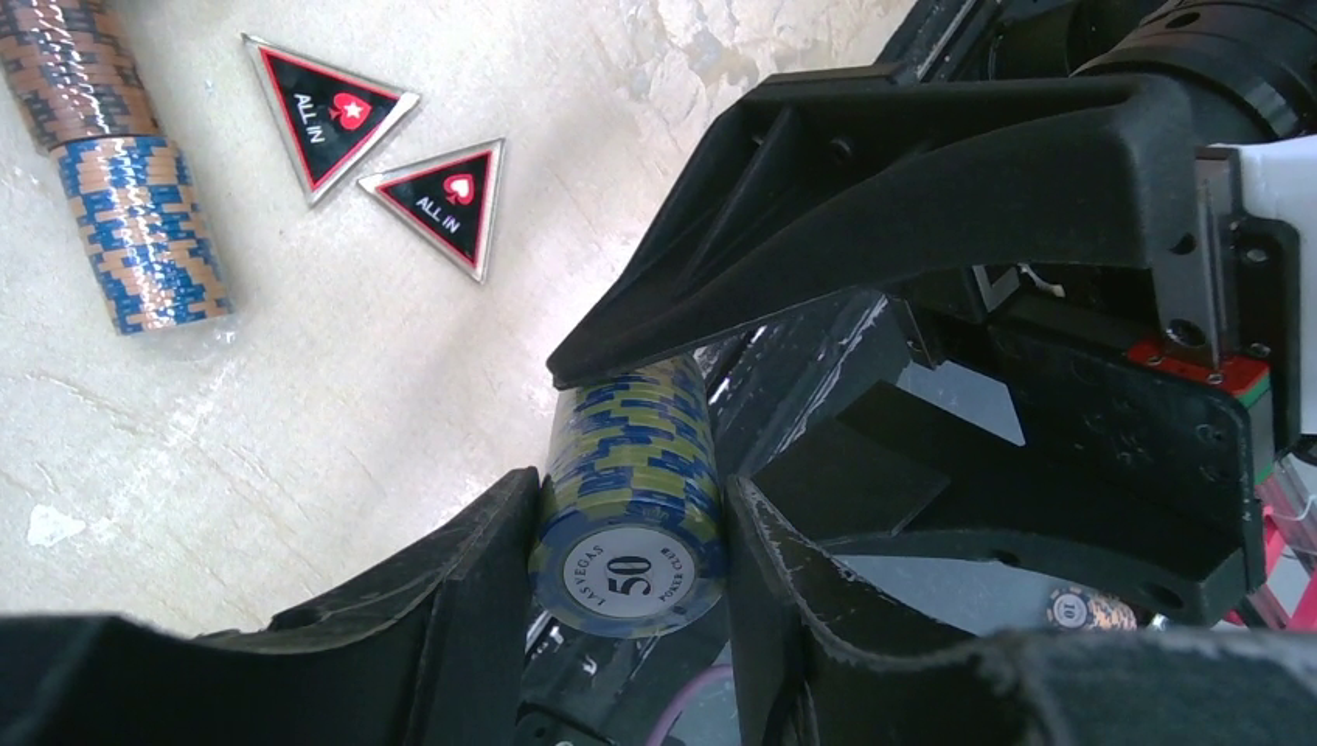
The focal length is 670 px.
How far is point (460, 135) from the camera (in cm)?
31.8
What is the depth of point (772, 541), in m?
0.102
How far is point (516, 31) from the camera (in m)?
0.322
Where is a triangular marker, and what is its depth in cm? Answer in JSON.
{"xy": [340, 109], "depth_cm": 28.9}
